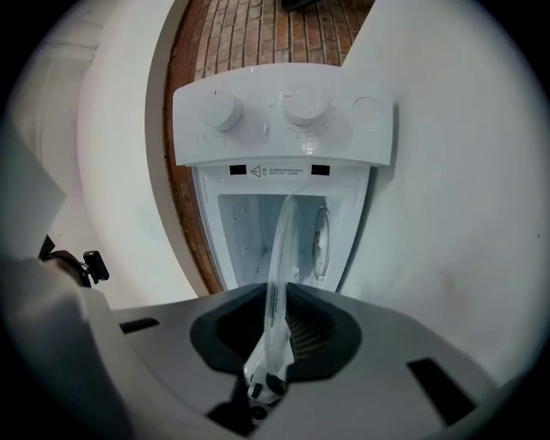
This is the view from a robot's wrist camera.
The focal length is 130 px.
[request] Can you estimate how far the surface at [397, 199] is from the surface at [344, 235]? Roughly is fine.
[reply] 9 centimeters
[request] Can you estimate how far the surface at [339, 188] is from the surface at [374, 209]? Roughly is fine.
[reply] 7 centimeters
[request] Can you estimate how far the surface at [195, 287] is from the surface at [233, 205]? Roughly is fine.
[reply] 79 centimeters
[request] Next: depth of the surface at [374, 209] minus depth of the surface at [397, 199]. Roughly is fine.
[reply] 5 centimeters
[request] Depth to the surface at [344, 235], please. Roughly is fine.
[reply] 19 centimeters
[request] Guess how far the surface at [290, 141] is from the lens. Roughly is fine.
[reply] 11 centimeters
[request] So how much further back is the surface at [233, 205] than the surface at [339, 188], then? Roughly is fine.
[reply] 7 centimeters
[request] More than 28 centimeters between the camera and the surface at [195, 287]? Yes or no?
[reply] yes
